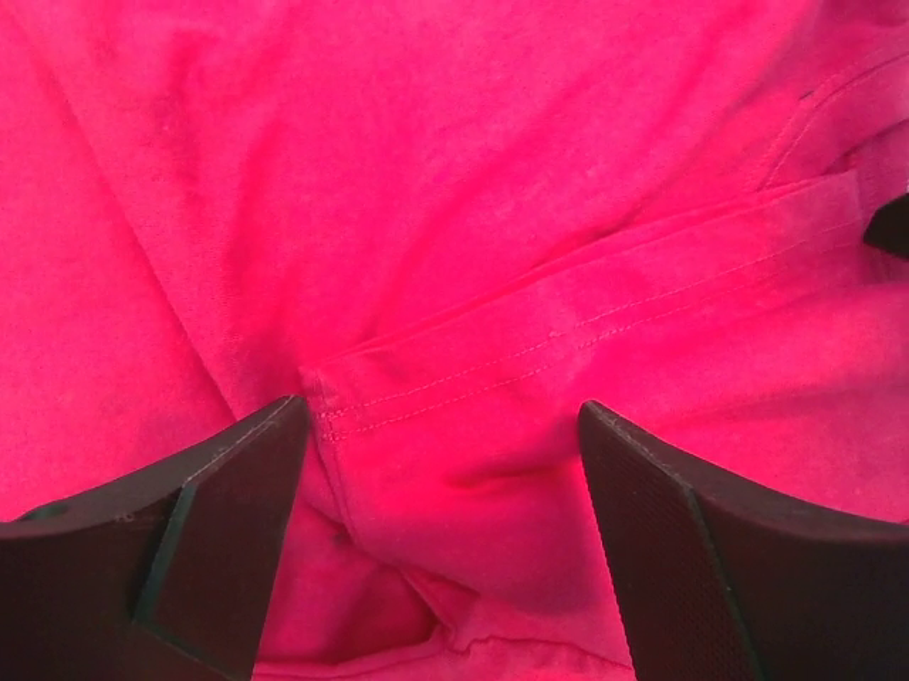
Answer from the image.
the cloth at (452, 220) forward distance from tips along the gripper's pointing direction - 5 cm.
